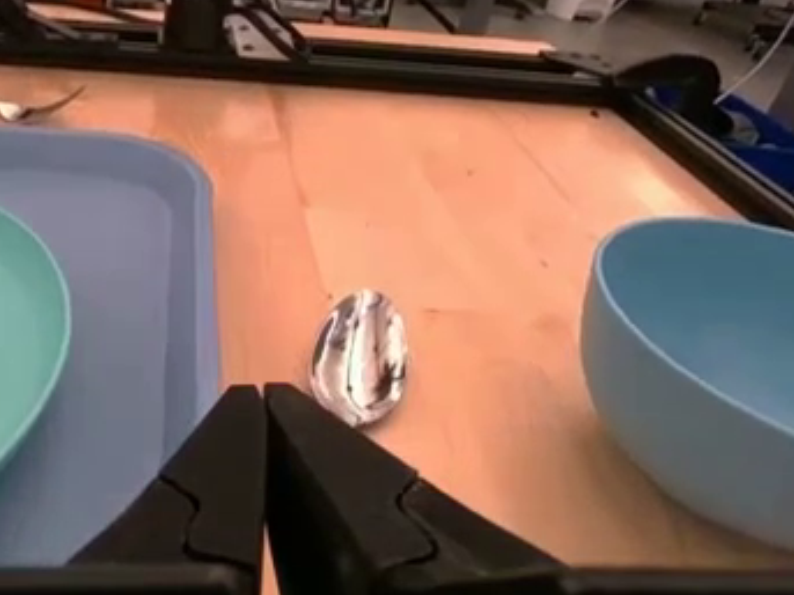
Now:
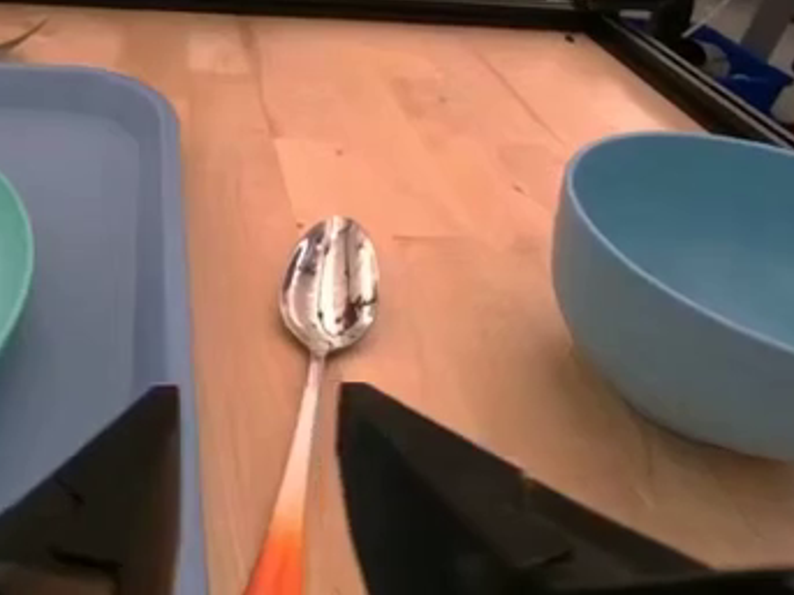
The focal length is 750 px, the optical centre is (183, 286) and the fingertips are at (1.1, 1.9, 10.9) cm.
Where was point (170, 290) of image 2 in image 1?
[202, 361]
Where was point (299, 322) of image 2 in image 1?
[329, 396]
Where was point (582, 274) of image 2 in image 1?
[602, 351]
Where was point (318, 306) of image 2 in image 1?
[347, 381]
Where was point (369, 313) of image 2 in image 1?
[397, 389]
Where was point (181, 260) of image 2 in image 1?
[214, 331]
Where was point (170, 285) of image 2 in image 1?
[202, 357]
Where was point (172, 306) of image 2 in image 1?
[205, 378]
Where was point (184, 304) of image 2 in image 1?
[216, 376]
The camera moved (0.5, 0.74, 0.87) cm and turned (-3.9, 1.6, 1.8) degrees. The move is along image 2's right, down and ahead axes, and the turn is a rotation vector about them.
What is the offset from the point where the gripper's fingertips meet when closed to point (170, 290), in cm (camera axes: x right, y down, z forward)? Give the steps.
Match in image 1: (202, 361)
Lens distortion: small, but the parallax is too slight for a reliable depth
Depth ≈ 29.2 cm
Right of the camera = (x − centre x) × depth ÷ focal length = (170 − 183) × 29.2 ÷ 750 = -0.5 cm
Down from the camera = (y − centre y) × depth ÷ focal length = (290 − 286) × 29.2 ÷ 750 = 0.2 cm
From the fingertips = (right, down, depth) − fingertips = (-0.5, 0.2, 29.2) − (1.1, 1.9, 10.9) = (-1.6, -1.7, 18.3) cm
Is that point where the fingertips would close? no
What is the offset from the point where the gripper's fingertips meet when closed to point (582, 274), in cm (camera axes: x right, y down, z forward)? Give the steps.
Match in image 1: (602, 351)
Lens distortion: small, but the parallax is too slight for a reliable depth
Depth ≈ 26.2 cm
Right of the camera = (x − centre x) × depth ÷ focal length = (582 − 183) × 26.2 ÷ 750 = 13.9 cm
Down from the camera = (y − centre y) × depth ÷ focal length = (274 − 286) × 26.2 ÷ 750 = -0.4 cm
From the fingertips = (right, down, depth) − fingertips = (13.9, -0.4, 26.2) − (1.1, 1.9, 10.9) = (12.8, -2.3, 15.3) cm
Is that point where the fingertips would close? no
